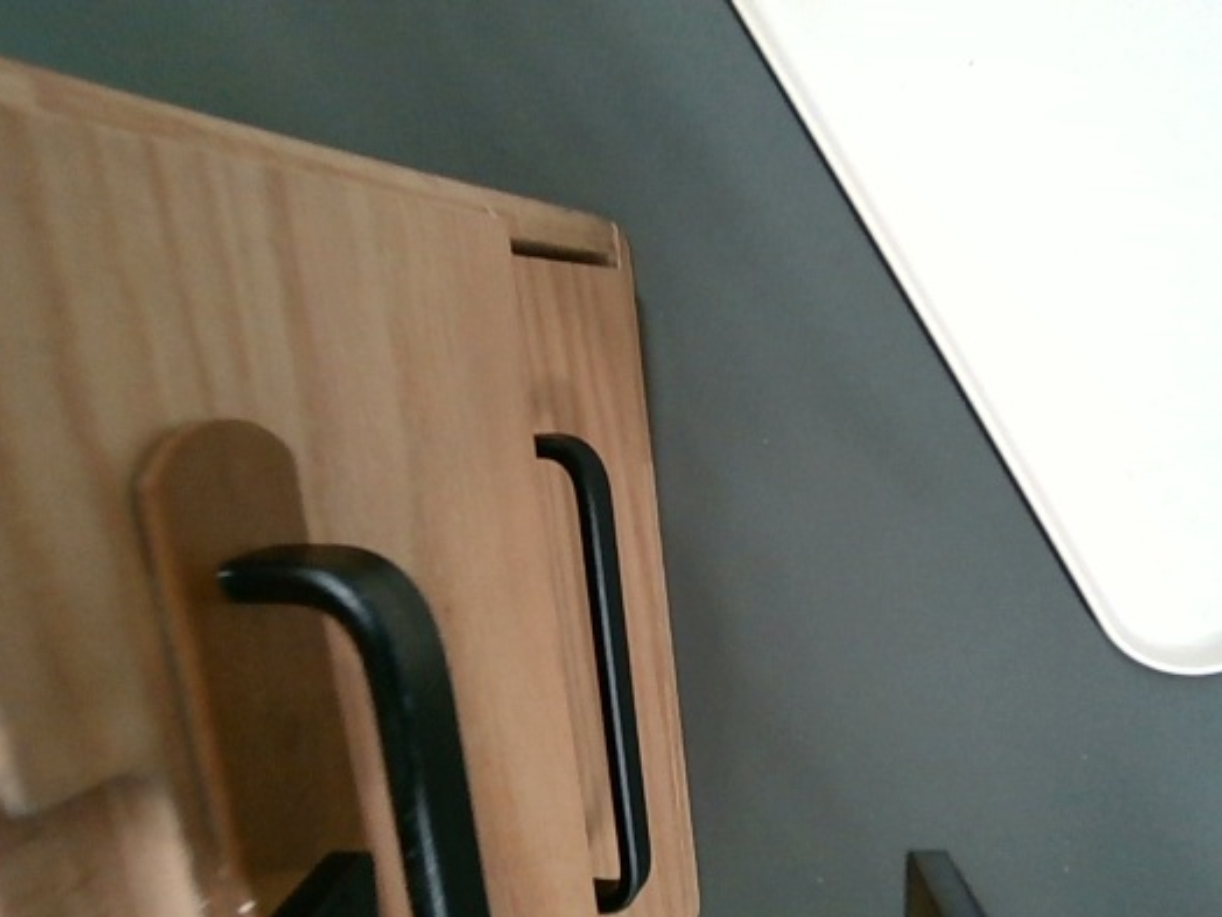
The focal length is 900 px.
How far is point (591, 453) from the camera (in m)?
0.29
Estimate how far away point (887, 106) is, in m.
0.34
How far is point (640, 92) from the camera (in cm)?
37.6
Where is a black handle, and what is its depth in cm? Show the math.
Location: (570, 453)
Endpoints: (569, 435), (632, 902)
Size in pixels = √((632 - 569)² + (902 - 435)²) = 471 px
Real size ≈ 16.4 cm
Depth = focal length × real size / size in pixels = 900 × 16.4 / 471 = 31.3 cm
